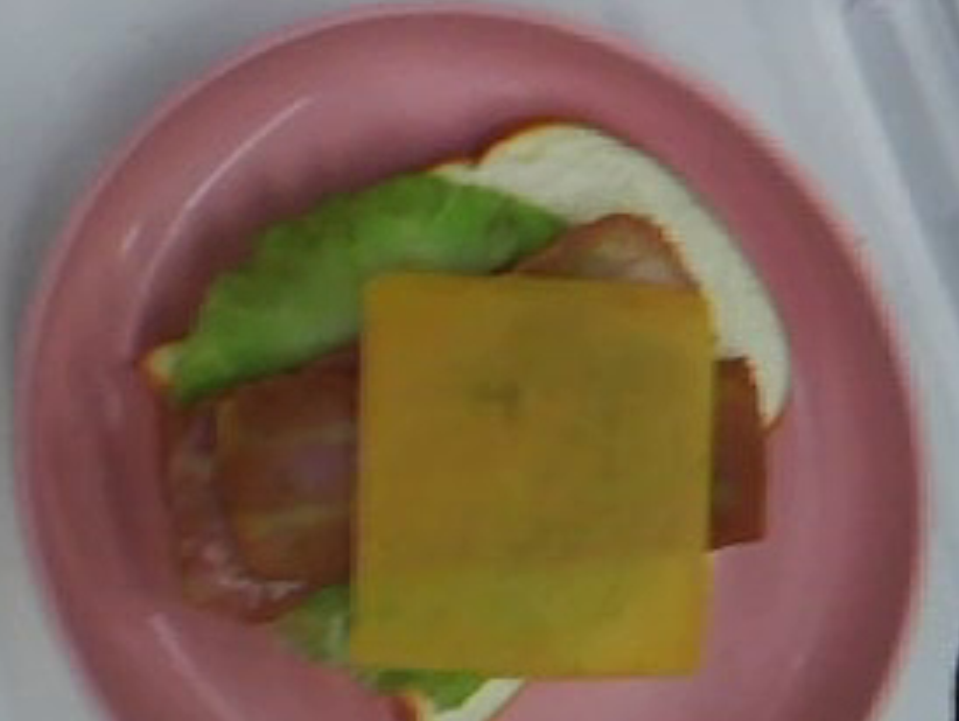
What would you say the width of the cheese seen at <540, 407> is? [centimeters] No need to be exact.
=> Roughly 8 cm.
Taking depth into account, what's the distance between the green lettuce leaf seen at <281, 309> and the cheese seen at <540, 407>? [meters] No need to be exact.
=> approx 0.06 m
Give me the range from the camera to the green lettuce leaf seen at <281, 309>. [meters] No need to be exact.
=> Around 0.39 m.
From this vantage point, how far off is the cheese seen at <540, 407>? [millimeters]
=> Approximately 382 mm.
